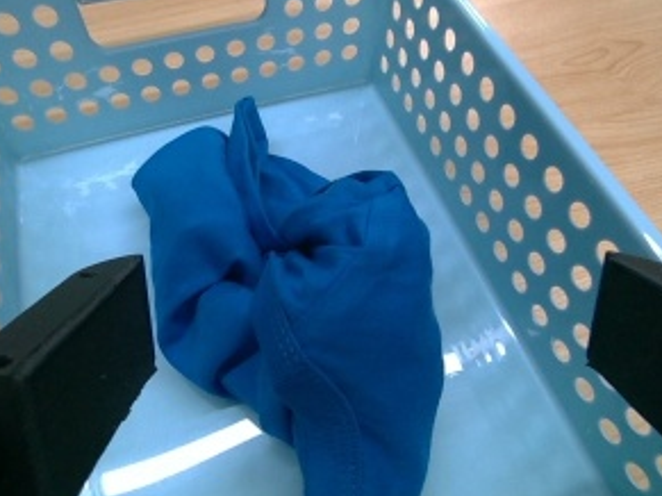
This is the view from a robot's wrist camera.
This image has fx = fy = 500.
Operator: Which is nearest the camera out of the basket @ x=544, y=189 and the cloth @ x=301, y=315?
Robot: cloth
Operator: am i right that the spot at x=635, y=133 is further from camera than the spot at x=269, y=472
Robot: yes
Operator: What depth does the camera see the spot at x=19, y=32 at, in centimeters?
Robot: 19.5
Operator: how far away is the spot at x=269, y=472 from the spot at x=490, y=32
In centimeters, please.
Robot: 17.9
Operator: What's the distance to the spot at x=396, y=476 from the camera position, in centimeters?
Robot: 14.7
Operator: What is the depth value of the spot at x=490, y=32, in centimeters?
Robot: 18.1
Operator: Please report the distance between the lens and the spot at x=494, y=42. In centimeters, please.
Robot: 17.9
Operator: What's the z-distance of the spot at x=408, y=130 from the camera, in centimeters?
Robot: 25.2
